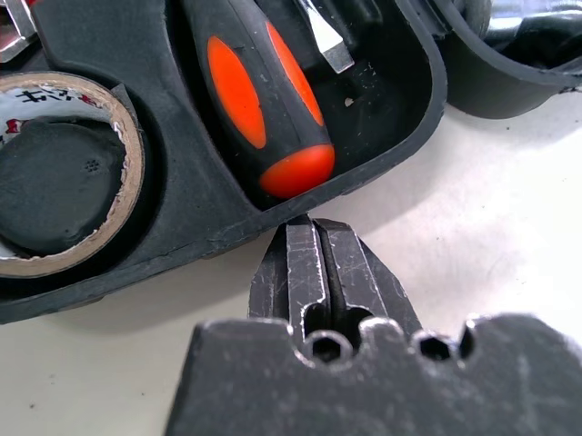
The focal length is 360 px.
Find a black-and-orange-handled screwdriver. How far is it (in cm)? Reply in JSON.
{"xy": [261, 93], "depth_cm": 9.5}
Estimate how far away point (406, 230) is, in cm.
11.4
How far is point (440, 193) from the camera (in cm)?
11.8
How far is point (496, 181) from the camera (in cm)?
12.0
